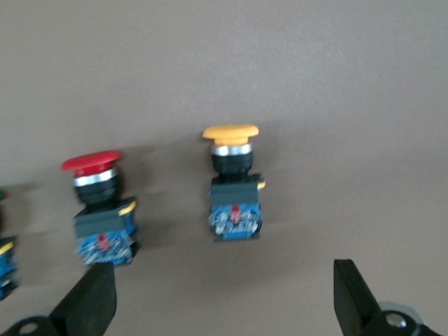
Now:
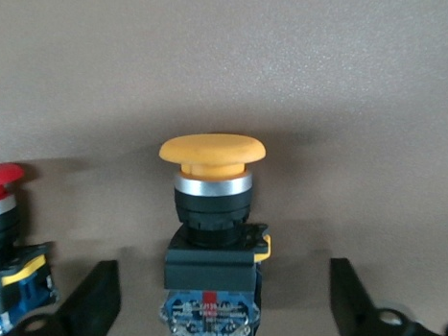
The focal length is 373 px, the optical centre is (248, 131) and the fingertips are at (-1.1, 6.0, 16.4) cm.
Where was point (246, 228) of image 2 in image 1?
[250, 175]
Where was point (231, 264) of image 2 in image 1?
[246, 190]
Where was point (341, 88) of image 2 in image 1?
[296, 95]
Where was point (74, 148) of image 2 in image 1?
[145, 139]
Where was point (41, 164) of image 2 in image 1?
[127, 150]
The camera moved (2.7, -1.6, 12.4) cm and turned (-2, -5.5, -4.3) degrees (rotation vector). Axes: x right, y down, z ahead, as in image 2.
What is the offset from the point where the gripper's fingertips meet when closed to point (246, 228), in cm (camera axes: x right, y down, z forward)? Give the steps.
Same point in image 1: (250, 175)
Lens distortion: small
With the camera's turn undone = (250, 175) rotated by (2, 5.5, 4.3) degrees = (283, 163)
Shift in y = 163 - 228 = -65 px
Pixels from centre = 163 - 131 = 32 px
Depth = (focal length * move down - pixels from centre * move ahead) / shift = (373 * (-1.6) - 32 * 12.4) / (-65) = (-596.8 - 396.8) / (-65) = -993.6 / (-65) = 15.3 cm
Right of the camera = (x - centre x) * depth / focal length = (246 - 248) * 15.3 / 373 = -0.1 cm
Down from the camera = (y - centre y) * depth / focal length = (228 - 131) * 15.3 / 373 = 4.0 cm
From the fingertips = (right, down, depth) - fingertips = (-0.1, 4.0, 15.3) - (-1.1, 6.0, 16.4) = (1.0, -2.0, -1.1) cm
Would the fingertips close on that exact spot? no
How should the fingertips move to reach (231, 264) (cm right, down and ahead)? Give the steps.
Same point in image 1: (246, 190)
Lens distortion: small
With the camera's turn undone = (246, 190) rotated by (2, 5.5, 4.3) degrees = (278, 178)
Shift in y = 178 - 264 = -86 px
Pixels from centre = 178 - 131 = 47 px
Depth = (focal length * move down - pixels from centre * move ahead) / shift = (373 * (-1.6) - 47 * 12.4) / (-86) = (-596.8 - 582.8) / (-86) = -1179.6 / (-86) = 13.7 cm
Right of the camera = (x - centre x) * depth / focal length = (231 - 248) * 13.7 / 373 = -0.6 cm
Down from the camera = (y - centre y) * depth / focal length = (264 - 131) * 13.7 / 373 = 4.9 cm
From the fingertips = (right, down, depth) - fingertips = (-0.6, 4.9, 13.7) - (-1.1, 6.0, 16.4) = (0.5, -1.1, -2.7) cm
Would the fingertips close on that exact spot? maybe
